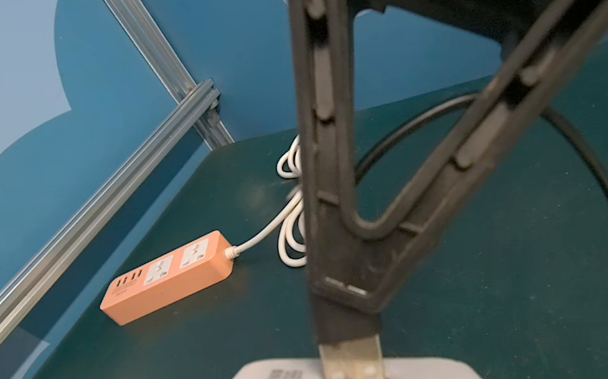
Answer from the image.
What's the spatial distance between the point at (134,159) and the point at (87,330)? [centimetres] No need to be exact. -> 23
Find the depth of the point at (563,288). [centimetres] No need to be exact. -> 26
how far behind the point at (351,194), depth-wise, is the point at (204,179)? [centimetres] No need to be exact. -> 59
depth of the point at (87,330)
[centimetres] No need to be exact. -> 51
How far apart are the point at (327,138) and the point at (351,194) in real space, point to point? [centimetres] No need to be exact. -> 1
